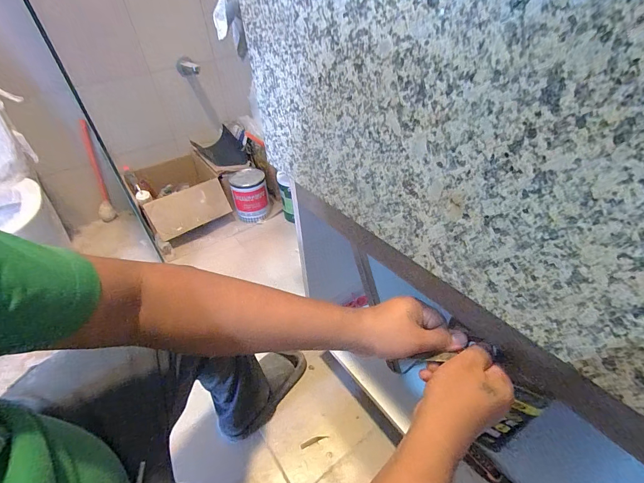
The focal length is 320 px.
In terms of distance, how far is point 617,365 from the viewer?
217mm

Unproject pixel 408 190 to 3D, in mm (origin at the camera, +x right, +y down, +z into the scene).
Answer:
(83, -49, 301)

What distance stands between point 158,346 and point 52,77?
1417 millimetres

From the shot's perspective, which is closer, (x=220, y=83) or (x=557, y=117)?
(x=557, y=117)

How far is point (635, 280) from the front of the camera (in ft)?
0.612

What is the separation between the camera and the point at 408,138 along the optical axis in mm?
276

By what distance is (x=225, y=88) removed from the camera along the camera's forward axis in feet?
5.301

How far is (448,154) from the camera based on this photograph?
251 millimetres

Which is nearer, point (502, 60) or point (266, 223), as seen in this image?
point (502, 60)

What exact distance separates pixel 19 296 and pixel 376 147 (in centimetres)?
31.3

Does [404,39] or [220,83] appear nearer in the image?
[404,39]

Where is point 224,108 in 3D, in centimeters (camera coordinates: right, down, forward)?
(-52.5, -71.0, 168.7)

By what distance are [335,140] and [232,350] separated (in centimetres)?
26.5

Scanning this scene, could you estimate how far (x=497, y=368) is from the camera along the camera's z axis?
0.319m

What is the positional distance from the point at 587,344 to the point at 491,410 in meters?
0.108

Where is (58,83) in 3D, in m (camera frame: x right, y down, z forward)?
(-1.015, -0.608, 1.215)

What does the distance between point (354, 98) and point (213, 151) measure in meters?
1.537

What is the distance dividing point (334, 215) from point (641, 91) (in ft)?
1.330

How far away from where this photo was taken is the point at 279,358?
2.969ft

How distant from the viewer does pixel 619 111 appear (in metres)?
0.160

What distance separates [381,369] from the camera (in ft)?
2.510

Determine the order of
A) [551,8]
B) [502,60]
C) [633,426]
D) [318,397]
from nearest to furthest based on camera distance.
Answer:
1. [551,8]
2. [502,60]
3. [633,426]
4. [318,397]

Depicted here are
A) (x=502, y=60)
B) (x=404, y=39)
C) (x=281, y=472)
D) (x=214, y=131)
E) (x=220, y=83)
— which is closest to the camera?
(x=502, y=60)
